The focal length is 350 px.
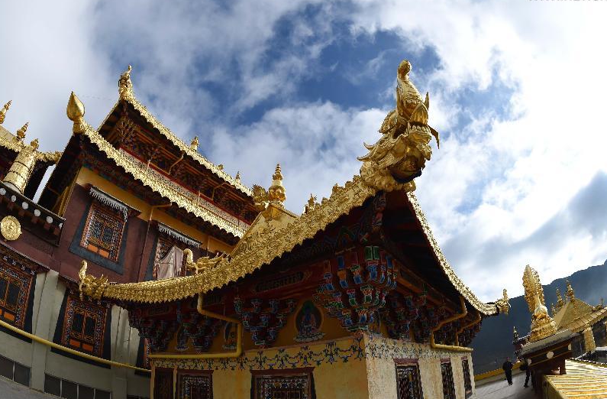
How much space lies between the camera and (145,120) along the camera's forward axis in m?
15.4

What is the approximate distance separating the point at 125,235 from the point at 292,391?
10335mm

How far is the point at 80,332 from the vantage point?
1143cm

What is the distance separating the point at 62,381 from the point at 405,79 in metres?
12.0

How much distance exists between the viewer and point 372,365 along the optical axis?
5141 millimetres

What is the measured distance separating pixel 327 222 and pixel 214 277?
268 centimetres

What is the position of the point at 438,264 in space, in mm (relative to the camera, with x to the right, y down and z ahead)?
(2502, 1213, 6543)

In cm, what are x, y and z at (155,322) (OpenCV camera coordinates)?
(-382, 317, 905)

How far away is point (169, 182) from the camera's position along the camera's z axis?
16.7 metres

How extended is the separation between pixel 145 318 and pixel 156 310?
63cm

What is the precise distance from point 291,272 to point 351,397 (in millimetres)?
2040

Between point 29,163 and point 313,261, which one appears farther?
point 29,163

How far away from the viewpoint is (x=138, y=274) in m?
13.4

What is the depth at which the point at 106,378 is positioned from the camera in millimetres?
11032

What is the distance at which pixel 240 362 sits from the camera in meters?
6.76

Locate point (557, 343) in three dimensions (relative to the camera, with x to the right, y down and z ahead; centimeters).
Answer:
(491, 279, 683)

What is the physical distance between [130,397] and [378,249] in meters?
10.6

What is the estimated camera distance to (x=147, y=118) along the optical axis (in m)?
15.5

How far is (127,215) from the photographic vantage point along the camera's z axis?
13779mm

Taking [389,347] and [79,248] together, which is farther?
[79,248]

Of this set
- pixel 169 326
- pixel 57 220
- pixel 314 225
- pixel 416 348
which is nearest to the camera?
pixel 314 225

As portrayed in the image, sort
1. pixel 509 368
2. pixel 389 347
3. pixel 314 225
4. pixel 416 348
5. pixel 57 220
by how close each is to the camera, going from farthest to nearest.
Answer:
pixel 509 368 > pixel 57 220 > pixel 416 348 > pixel 389 347 > pixel 314 225
